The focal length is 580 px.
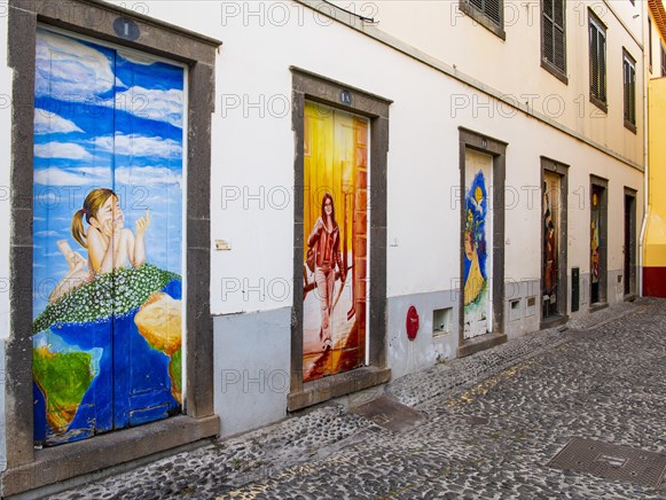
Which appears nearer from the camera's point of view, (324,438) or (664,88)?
(324,438)

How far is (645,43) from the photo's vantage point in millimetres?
16569

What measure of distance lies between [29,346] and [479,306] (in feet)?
20.7

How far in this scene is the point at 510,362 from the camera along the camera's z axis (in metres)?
7.67

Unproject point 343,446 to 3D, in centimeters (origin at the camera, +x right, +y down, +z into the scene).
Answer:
(9, 163, 479)

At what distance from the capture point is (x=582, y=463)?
4404mm

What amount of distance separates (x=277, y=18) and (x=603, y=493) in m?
4.38

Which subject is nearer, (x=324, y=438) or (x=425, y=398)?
(x=324, y=438)

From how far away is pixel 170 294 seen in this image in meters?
4.28

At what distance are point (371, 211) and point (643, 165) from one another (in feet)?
44.0

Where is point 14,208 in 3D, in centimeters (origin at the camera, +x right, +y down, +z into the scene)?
(-184, -24, 333)

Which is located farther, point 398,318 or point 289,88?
point 398,318

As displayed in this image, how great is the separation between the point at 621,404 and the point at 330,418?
308 centimetres

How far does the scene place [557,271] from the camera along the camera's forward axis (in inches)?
429

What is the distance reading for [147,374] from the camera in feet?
13.7

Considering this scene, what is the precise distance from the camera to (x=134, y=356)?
13.4 ft

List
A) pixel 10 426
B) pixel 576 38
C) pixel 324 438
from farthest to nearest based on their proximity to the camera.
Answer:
pixel 576 38
pixel 324 438
pixel 10 426

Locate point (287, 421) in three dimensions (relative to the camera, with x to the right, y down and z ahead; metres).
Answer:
(-0.39, 1.47, 4.94)

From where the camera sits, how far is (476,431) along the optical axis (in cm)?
513

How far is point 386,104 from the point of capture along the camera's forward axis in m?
6.16

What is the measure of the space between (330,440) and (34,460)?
2309mm

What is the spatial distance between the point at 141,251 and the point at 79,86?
1.18m

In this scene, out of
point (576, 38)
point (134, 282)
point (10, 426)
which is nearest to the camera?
point (10, 426)
